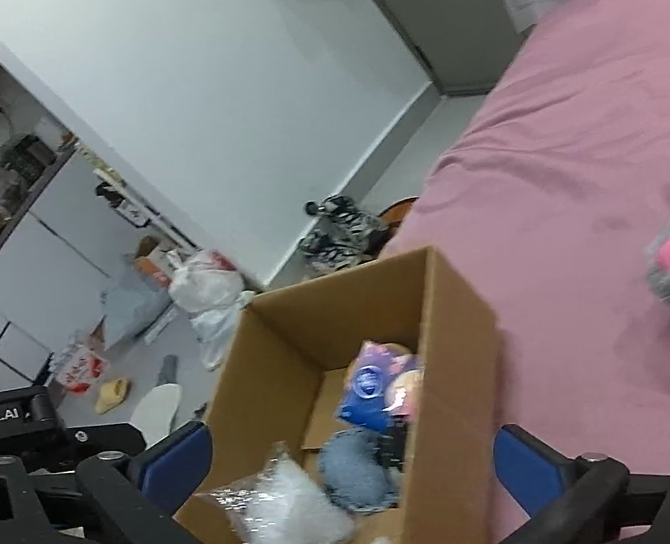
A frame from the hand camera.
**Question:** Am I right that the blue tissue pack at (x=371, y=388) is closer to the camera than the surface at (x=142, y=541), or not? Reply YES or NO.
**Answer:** NO

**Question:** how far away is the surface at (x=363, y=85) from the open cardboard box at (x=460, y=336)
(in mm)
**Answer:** 1340 mm

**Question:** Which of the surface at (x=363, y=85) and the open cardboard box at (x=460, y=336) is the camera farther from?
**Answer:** The surface at (x=363, y=85)

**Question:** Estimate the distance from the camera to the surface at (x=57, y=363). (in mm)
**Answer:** 1887 mm

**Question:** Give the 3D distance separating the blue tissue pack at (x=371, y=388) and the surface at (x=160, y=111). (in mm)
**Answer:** 1093 mm

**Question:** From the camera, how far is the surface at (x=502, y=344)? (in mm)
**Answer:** 295 mm

